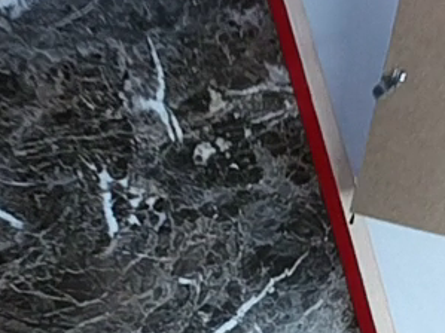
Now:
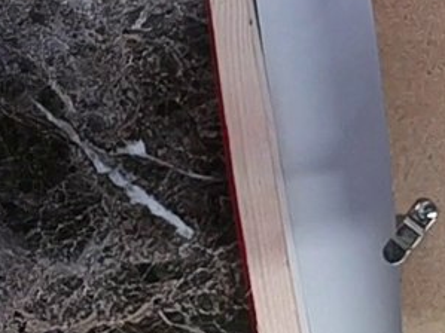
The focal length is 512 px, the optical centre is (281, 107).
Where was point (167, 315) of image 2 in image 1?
[16, 286]
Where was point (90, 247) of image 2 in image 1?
out of view
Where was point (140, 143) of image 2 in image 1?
out of view
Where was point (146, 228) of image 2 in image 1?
out of view
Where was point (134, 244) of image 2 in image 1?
out of view
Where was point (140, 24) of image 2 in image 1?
out of view
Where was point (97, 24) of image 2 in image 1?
out of view
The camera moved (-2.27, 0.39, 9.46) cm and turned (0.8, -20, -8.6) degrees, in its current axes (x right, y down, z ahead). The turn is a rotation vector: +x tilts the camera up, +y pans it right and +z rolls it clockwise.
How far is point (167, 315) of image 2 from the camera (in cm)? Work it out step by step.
In image 1: (16, 286)
Lens distortion: too large to triangulate
Depth ≈ 18.8 cm
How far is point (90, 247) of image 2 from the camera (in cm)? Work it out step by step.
In image 1: out of view, so can't triangulate
Depth ≈ 18.8 cm
